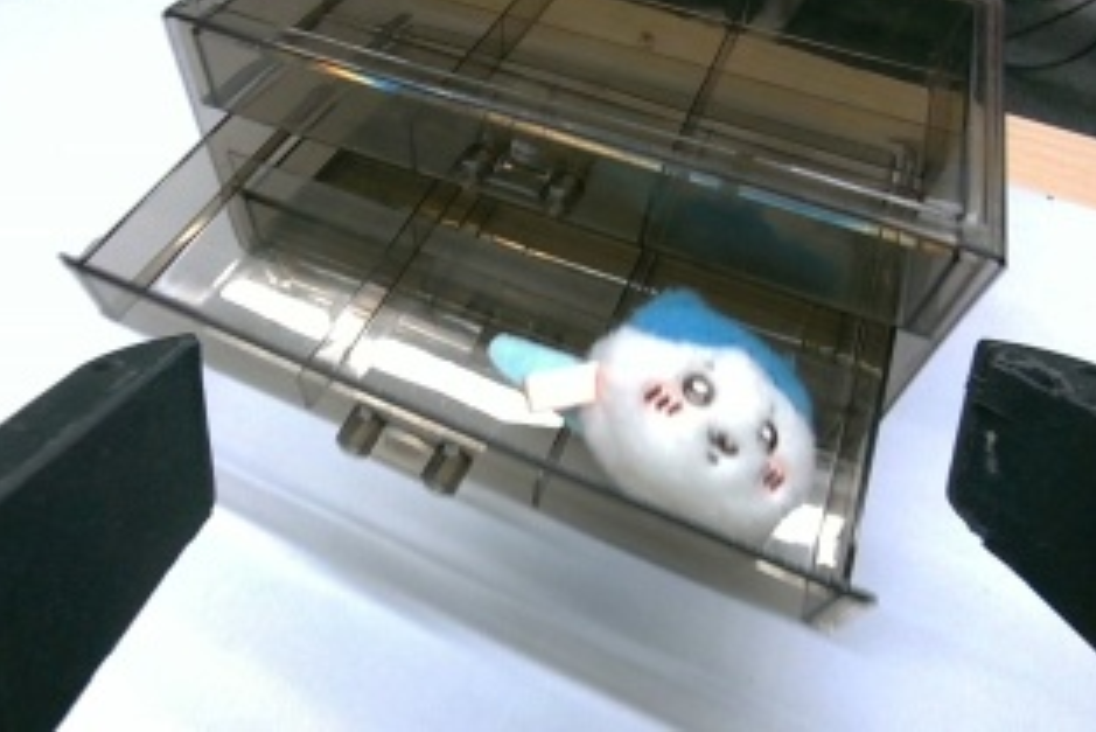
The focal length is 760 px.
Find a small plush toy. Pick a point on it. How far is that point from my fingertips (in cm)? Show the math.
Where the fingertips would meet: pixel (569, 369), depth: about 11.2 cm
Small plush toy: pixel (684, 401), depth: about 18.0 cm
Forward = object depth - fingertip depth = 18.0 - 11.2 = 6.8 cm
Right of the fingertips: about 3.3 cm
Down from the fingertips: about 1.3 cm
Straight-line distance = sqrt(forward^2 + right^2 + down^2) = sqrt(6.8^2 + 3.3^2 + 1.3^2) = 7.7 cm
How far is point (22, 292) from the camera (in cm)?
28.5
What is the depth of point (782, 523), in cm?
19.8
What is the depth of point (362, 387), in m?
0.193
